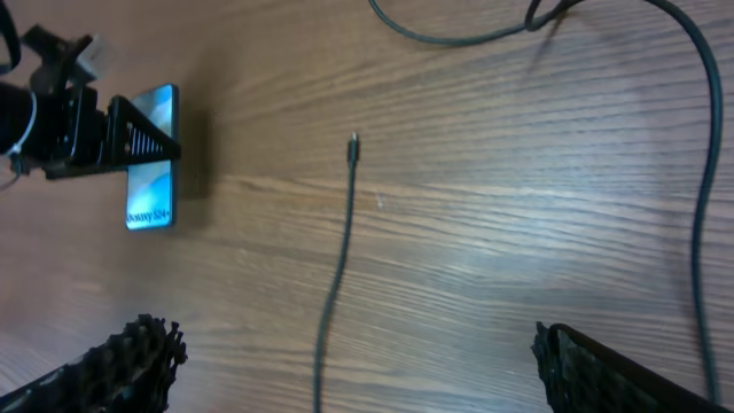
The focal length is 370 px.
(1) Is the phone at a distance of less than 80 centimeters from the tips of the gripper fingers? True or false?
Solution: True.
